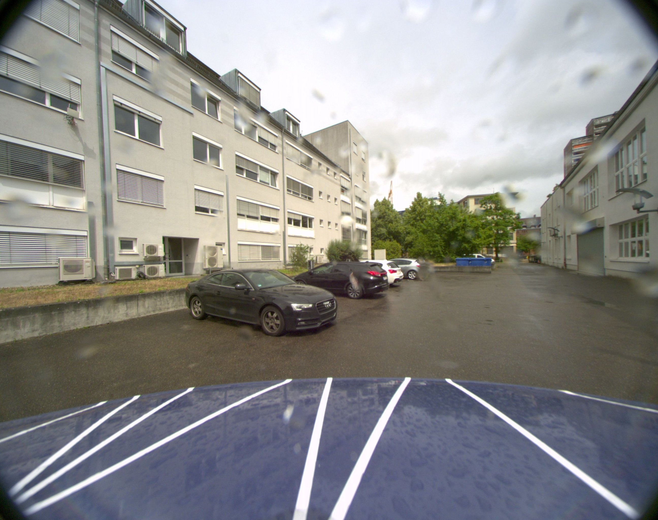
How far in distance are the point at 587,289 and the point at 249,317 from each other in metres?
13.9

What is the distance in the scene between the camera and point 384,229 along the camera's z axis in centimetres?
4434

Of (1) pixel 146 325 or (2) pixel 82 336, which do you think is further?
(1) pixel 146 325

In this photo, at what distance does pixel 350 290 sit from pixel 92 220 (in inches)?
433

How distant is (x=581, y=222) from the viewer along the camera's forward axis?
1868cm

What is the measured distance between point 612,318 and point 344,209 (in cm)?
2550

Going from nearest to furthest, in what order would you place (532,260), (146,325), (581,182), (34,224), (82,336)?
1. (82,336)
2. (146,325)
3. (34,224)
4. (581,182)
5. (532,260)

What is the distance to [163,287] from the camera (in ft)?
29.5

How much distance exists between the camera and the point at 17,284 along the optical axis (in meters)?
7.97

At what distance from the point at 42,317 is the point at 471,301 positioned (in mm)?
11952

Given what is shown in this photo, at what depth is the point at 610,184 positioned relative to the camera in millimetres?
13923

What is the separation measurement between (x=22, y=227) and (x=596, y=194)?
102 feet

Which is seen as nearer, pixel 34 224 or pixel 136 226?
pixel 34 224

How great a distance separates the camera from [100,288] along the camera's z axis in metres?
8.75

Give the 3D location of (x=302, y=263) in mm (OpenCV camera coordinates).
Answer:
(-1868, 64, 15474)

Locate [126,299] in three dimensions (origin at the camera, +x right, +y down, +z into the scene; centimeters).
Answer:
(-575, 105, 651)

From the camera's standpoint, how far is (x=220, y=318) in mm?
5465

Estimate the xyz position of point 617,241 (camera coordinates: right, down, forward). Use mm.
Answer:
(17137, -1237, 13808)

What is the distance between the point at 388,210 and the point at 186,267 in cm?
3880

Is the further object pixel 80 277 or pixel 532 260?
pixel 532 260

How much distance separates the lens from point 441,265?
24600 mm

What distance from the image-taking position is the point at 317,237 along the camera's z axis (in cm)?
2417

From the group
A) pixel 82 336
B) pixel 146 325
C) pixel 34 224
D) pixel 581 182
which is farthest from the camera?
pixel 581 182
